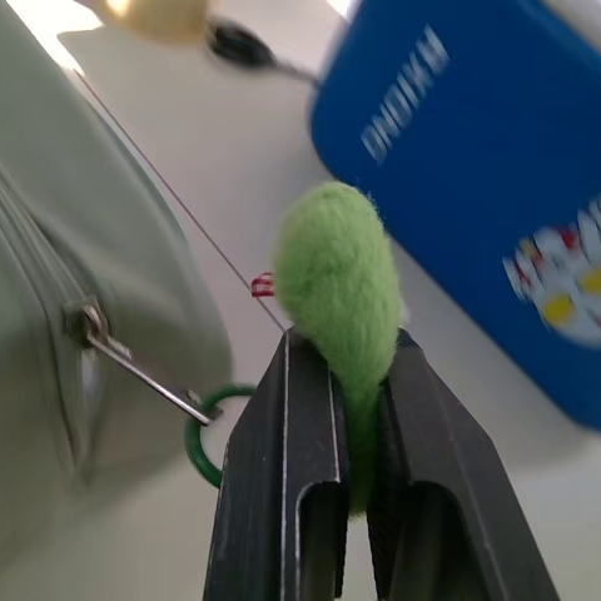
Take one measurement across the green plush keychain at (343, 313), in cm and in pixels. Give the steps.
True size ≈ 4.2 cm
Edges: (316, 186), (374, 456)
Size in the image = √((374 − 316)² + (456 − 186)²) = 276 px
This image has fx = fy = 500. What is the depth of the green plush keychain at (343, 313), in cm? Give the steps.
Depth = focal length × true size / size in the image = 500 × 4.2 / 276 = 7.6 cm
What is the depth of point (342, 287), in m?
0.07
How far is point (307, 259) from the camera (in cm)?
7.4
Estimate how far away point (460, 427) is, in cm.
6.4
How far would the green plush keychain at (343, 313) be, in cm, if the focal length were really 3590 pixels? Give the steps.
Depth = focal length × true size / size in the image = 3590 × 4.2 / 276 = 54.6 cm
